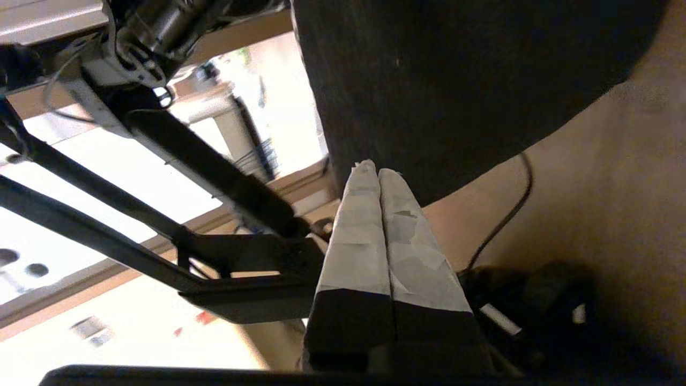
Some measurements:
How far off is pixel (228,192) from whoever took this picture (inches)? 22.9 inches.
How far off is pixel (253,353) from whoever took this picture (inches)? 69.1 inches.
